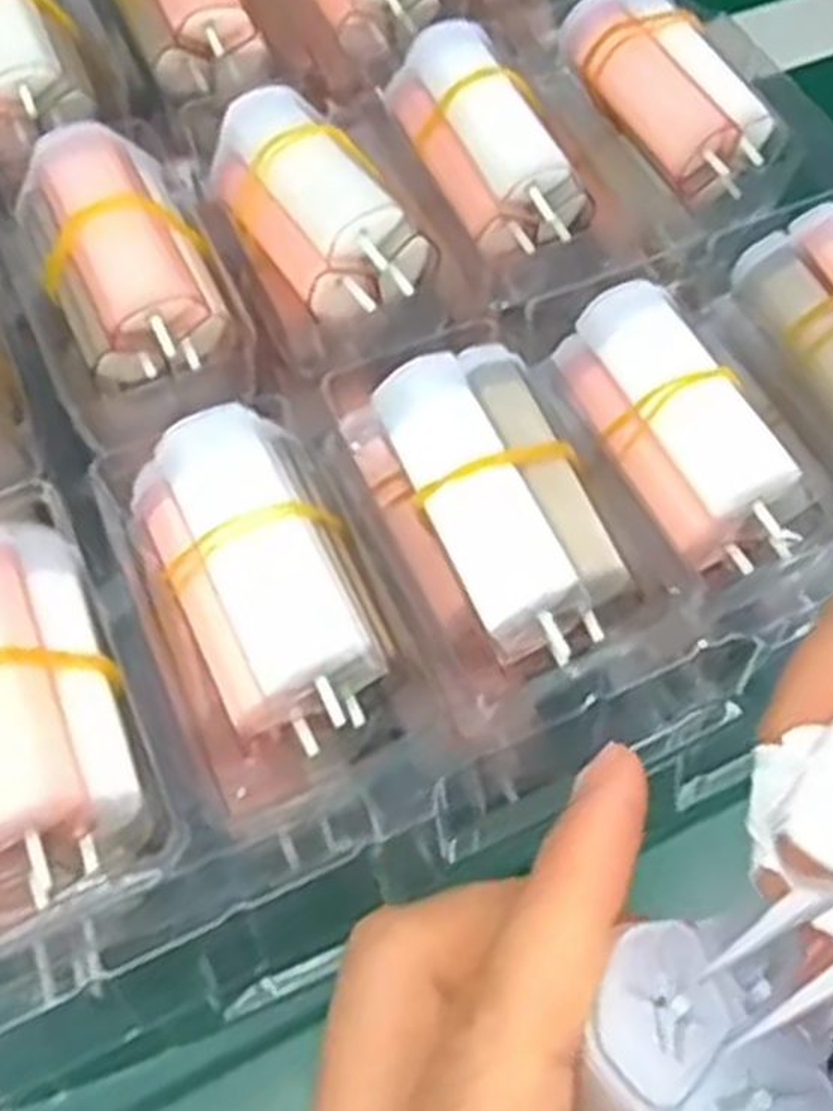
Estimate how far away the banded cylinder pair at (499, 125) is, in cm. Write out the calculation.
Opposite edges: (427, 28), (567, 242)
Real size ≈ 6.8 cm
Size in the image = √((567 - 427)² + (242 - 28)²) = 256 px
Focal length ≈ 1180 px
Distance = focal length · real size / size in the image = 1180 · 6.8 / 256 = 31.3 cm
